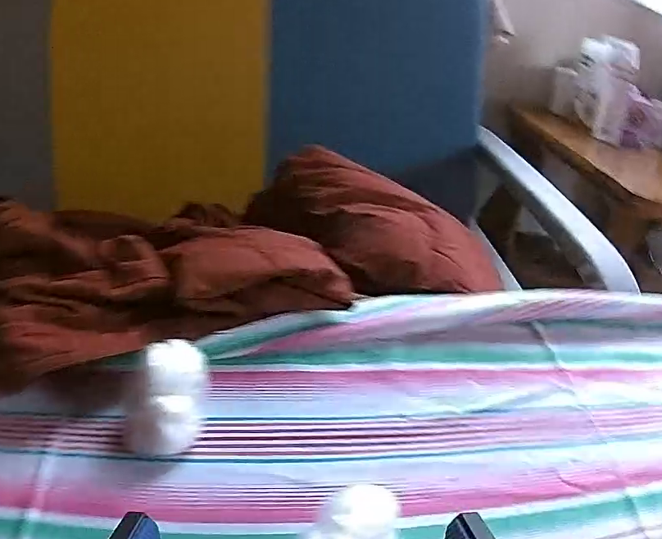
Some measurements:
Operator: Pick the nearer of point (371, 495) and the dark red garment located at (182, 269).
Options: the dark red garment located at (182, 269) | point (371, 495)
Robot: point (371, 495)
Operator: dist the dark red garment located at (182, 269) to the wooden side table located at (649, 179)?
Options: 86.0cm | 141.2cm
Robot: 86.0cm
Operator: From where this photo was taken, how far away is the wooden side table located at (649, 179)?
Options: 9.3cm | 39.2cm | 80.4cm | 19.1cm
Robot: 80.4cm
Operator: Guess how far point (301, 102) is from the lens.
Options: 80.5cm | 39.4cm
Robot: 80.5cm
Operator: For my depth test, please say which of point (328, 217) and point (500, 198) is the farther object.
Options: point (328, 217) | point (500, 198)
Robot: point (500, 198)
